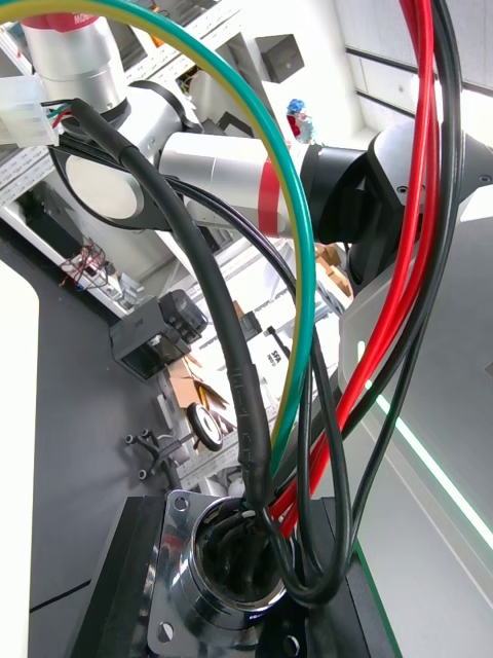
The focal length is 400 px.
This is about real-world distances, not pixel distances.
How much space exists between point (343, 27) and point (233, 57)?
3.298 feet

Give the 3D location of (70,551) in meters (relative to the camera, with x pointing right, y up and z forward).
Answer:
(-0.645, -0.838, 1.490)

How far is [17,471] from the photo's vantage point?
1.837ft

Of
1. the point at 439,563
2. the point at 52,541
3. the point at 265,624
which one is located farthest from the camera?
the point at 52,541

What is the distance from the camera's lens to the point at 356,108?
341.3 centimetres

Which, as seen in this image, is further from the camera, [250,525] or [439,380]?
[439,380]

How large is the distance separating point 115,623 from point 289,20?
11.240ft

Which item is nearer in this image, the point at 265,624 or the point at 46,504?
the point at 265,624

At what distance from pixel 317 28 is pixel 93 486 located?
329.0 cm

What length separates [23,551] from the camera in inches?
19.48

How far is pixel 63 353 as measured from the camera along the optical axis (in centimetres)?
221.8

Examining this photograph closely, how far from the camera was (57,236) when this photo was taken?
2.547 meters

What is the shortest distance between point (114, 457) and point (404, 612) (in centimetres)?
210.5

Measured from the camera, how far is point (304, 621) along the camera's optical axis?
0.081 meters

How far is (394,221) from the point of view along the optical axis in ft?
1.024

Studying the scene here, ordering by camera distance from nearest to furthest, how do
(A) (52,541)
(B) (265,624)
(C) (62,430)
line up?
(B) (265,624), (A) (52,541), (C) (62,430)

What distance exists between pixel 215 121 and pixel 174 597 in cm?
300.6

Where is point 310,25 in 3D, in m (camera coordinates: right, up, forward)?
(0.480, 2.149, 2.830)

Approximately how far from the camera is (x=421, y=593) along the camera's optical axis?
17.8 cm

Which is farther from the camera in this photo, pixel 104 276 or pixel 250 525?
pixel 104 276

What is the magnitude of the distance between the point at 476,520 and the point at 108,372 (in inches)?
100.94

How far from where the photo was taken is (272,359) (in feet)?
10.152

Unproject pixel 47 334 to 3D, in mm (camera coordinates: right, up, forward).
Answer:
(-1056, -39, 2169)
